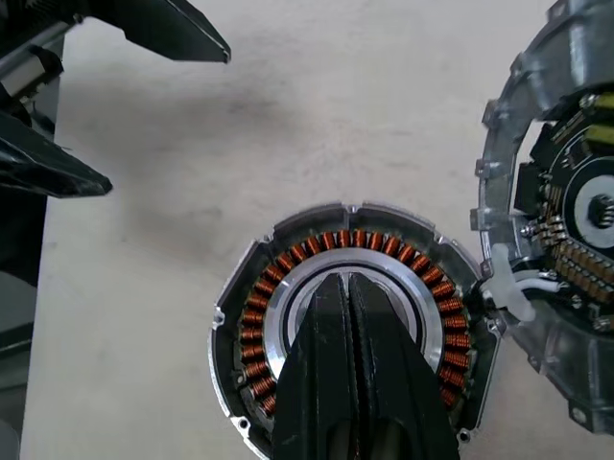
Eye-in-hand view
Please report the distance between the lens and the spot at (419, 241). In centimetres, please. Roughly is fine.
It's roughly 12cm from the lens.

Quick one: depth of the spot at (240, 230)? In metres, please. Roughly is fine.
Somewhere near 0.18m.

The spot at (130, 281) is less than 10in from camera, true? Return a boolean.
true

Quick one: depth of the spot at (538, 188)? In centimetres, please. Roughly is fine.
Somewhere near 10cm.

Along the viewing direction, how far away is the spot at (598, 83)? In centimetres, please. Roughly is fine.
Its depth is about 8cm.

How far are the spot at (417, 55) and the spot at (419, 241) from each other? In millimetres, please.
About 154mm apart.

